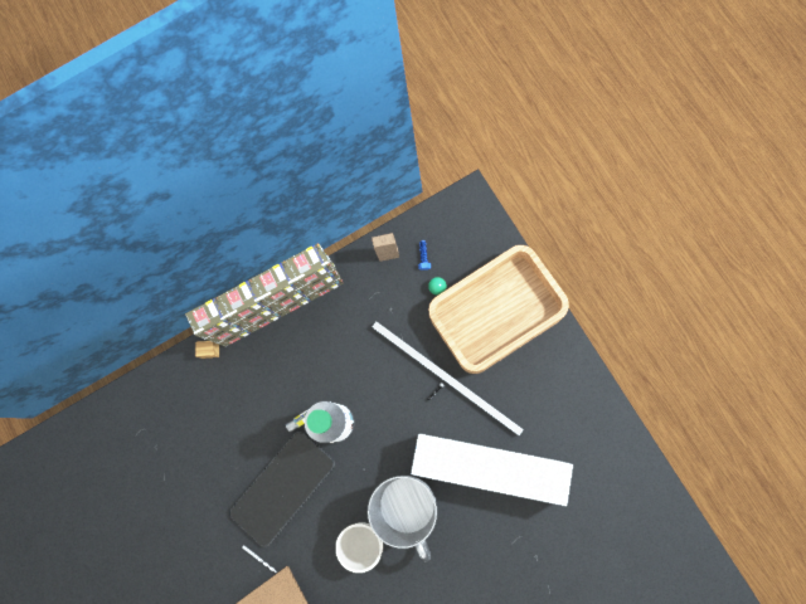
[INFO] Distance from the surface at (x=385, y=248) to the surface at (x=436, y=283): 0.090 m
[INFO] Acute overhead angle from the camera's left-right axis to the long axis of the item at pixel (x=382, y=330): 37 degrees
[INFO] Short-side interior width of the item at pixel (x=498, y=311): 0.104 m
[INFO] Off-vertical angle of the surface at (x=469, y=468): 90 degrees
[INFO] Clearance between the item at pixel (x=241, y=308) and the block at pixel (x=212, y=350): 0.006 m
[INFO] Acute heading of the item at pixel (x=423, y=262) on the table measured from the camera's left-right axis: 86 degrees
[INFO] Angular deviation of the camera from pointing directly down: 12 degrees
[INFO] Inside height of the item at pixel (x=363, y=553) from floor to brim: 0.046 m
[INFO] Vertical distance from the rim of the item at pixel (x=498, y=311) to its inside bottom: 0.035 m
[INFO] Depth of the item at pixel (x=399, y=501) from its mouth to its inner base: 0.088 m
